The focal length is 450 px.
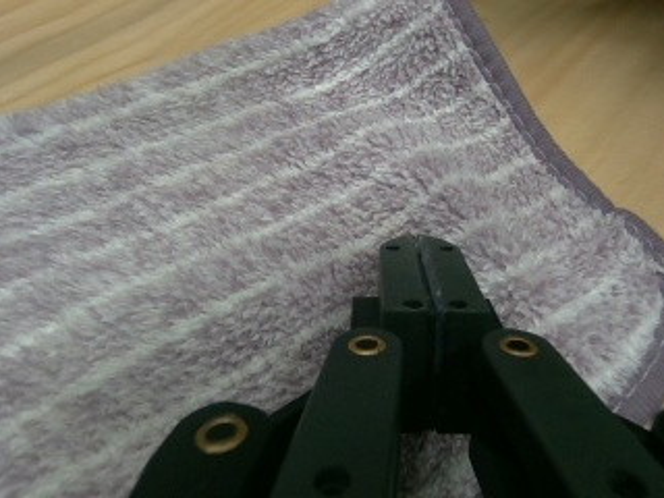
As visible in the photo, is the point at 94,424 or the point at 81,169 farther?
the point at 81,169

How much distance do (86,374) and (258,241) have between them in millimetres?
51

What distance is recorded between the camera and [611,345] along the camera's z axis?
0.10 m

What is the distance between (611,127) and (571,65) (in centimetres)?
3.4

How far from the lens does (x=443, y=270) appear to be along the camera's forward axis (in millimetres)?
88

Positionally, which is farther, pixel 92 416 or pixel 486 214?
pixel 486 214

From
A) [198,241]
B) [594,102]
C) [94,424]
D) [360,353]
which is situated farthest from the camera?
[594,102]

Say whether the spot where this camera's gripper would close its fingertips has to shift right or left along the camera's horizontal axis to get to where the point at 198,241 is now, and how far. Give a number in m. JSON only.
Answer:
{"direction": "left", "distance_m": 0.056}

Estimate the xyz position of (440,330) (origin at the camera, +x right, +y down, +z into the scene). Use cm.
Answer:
(1.9, 1.4, 7.6)

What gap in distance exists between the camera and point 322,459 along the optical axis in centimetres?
5.0

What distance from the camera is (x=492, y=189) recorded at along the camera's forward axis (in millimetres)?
139

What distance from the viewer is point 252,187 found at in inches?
5.38

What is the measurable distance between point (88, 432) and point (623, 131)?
0.612ft

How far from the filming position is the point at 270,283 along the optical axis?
0.399 feet

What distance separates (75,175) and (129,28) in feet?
0.22

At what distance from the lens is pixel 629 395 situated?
0.09m

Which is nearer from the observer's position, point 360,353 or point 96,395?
point 360,353

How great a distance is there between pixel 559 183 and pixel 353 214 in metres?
0.07

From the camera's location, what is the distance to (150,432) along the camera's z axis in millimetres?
94

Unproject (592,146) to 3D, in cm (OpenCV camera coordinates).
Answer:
(9.1, -3.6, 14.9)

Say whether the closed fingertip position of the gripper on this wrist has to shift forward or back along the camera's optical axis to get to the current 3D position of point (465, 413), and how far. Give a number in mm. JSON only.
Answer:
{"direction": "back", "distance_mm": 37}

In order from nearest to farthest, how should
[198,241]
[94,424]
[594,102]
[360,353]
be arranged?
[360,353] → [94,424] → [198,241] → [594,102]

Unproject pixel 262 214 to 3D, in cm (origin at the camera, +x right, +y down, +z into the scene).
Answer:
(-2.0, -1.0, 13.2)

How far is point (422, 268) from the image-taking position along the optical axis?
91 millimetres

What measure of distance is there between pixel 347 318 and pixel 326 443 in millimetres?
49

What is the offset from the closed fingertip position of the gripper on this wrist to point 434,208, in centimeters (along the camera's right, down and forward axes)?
(0.9, -1.9, 1.4)

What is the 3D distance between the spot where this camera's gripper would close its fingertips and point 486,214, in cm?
4.0
